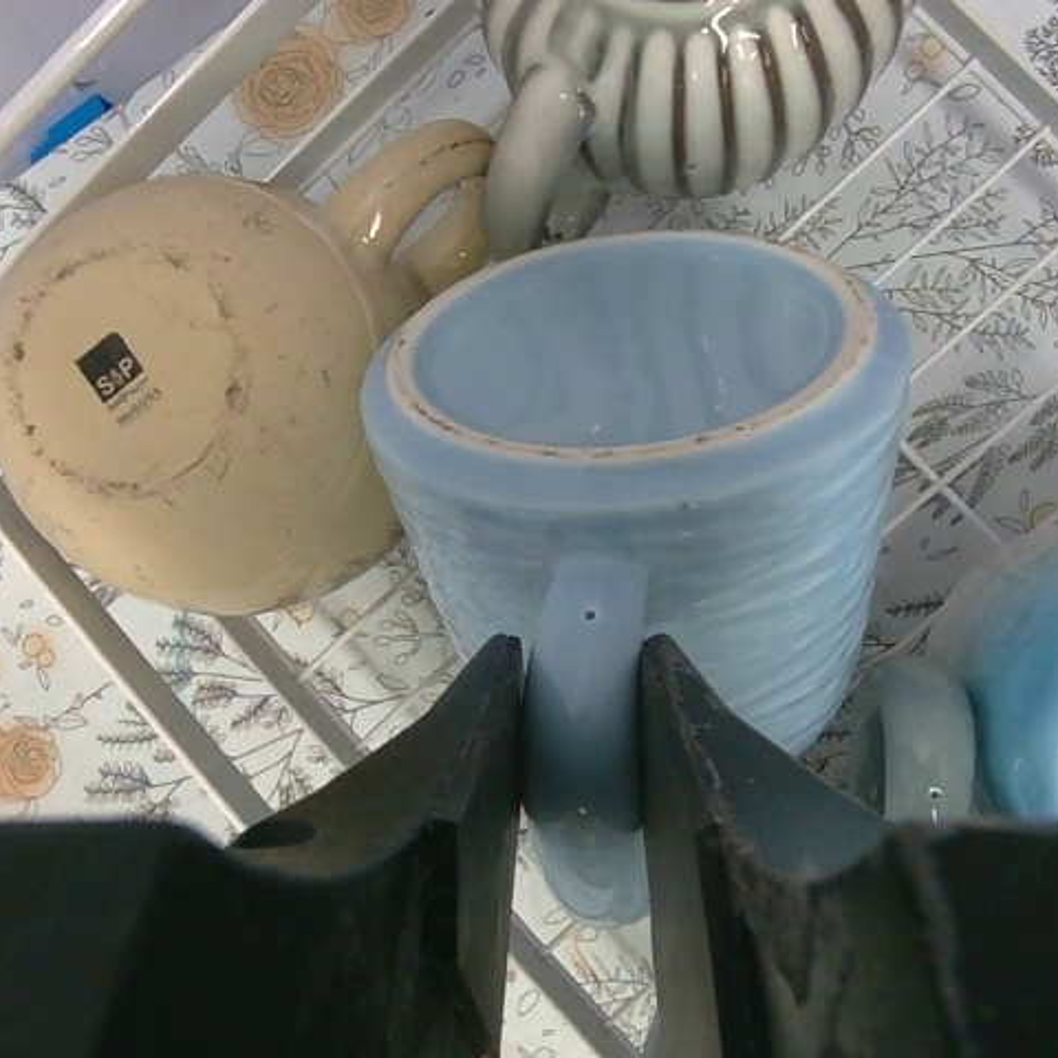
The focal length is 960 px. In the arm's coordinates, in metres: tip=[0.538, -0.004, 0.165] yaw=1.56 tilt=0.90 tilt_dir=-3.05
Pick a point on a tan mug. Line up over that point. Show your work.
Tan mug: pixel (203, 303)
Spot straight below the gripper: (581, 657)
Error right in the image ~ -0.078 m
Error up in the image ~ 0.065 m
Image right, in the arm's axes = (cos(yaw), sin(yaw)) = (cos(1.56), sin(1.56)) = (0.011, 1.000)
Image up, in the arm's axes = (-sin(yaw), cos(yaw)) = (-1.000, 0.011)
Move = error right * image right + error up * image up = -0.078 * (0.011, 1.000) + 0.065 * (-1.000, 0.011) = (-0.066, -0.077) m
Target = tip + move = (0.538, -0.004) + (-0.066, -0.077) = (0.472, -0.081) m
Length of the move = sqrt((-0.066)**2 + (-0.077)**2) = 0.101 m
Lined up to begin with (within 0.02 m)? 0.101 >= 0.02, so no
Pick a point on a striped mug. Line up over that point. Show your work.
Striped mug: pixel (677, 98)
Spot straight below the gripper: (581, 657)
Error right in the image ~ 0.014 m
Error up in the image ~ 0.110 m
Image right, in the arm's axes = (cos(yaw), sin(yaw)) = (cos(1.56), sin(1.56)) = (0.011, 1.000)
Image up, in the arm's axes = (-sin(yaw), cos(yaw)) = (-1.000, 0.011)
Move = error right * image right + error up * image up = 0.014 * (0.011, 1.000) + 0.110 * (-1.000, 0.011) = (-0.110, 0.015) m
Target = tip + move = (0.538, -0.004) + (-0.110, 0.015) = (0.428, 0.011) m
Length of the move = sqrt((-0.110)**2 + 0.015**2) = 0.111 m
Lined up to begin with (within 0.02 m)? 0.111 >= 0.02, so no
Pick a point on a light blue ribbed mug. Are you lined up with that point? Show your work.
Light blue ribbed mug: pixel (638, 397)
Spot straight below the gripper: (581, 657)
Error right in the image ~ 0.005 m
Error up in the image ~ 0.047 m
Image right, in the arm's axes = (cos(yaw), sin(yaw)) = (cos(1.56), sin(1.56)) = (0.011, 1.000)
Image up, in the arm's axes = (-sin(yaw), cos(yaw)) = (-1.000, 0.011)
Move = error right * image right + error up * image up = 0.005 * (0.011, 1.000) + 0.047 * (-1.000, 0.011) = (-0.047, 0.006) m
Target = tip + move = (0.538, -0.004) + (-0.047, 0.006) = (0.491, 0.002) m
Length of the move = sqrt((-0.047)**2 + 0.006**2) = 0.047 m
Lined up (within 0.02 m)? 0.047 >= 0.02, so no
